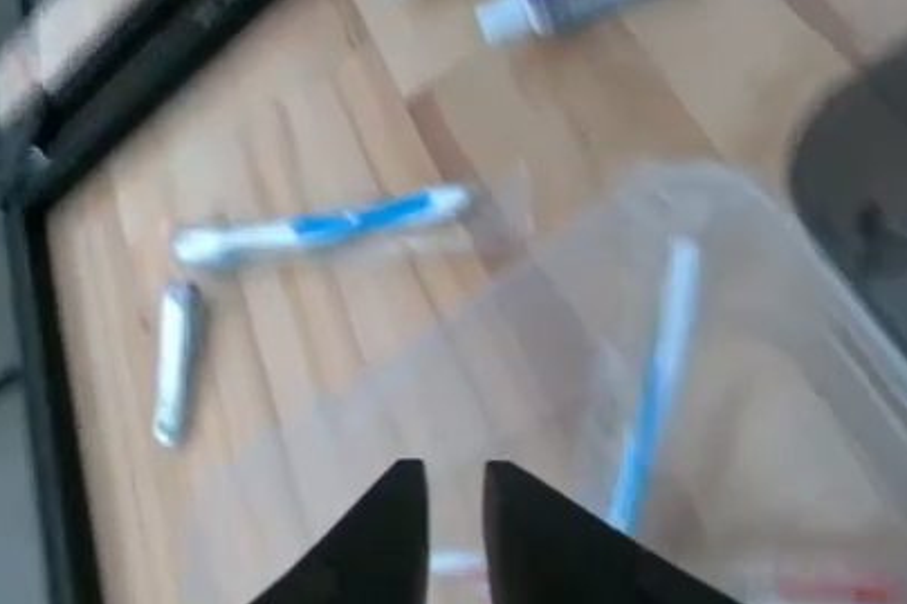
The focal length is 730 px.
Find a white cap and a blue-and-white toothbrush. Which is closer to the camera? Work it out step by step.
White cap: pixel (506, 14), depth: about 28.5 cm
Blue-and-white toothbrush: pixel (212, 245), depth: about 35.8 cm
Depths: 28.5 < 35.8
Closer: white cap
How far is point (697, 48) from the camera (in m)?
0.263
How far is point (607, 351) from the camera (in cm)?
25.6
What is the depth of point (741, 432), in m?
0.226
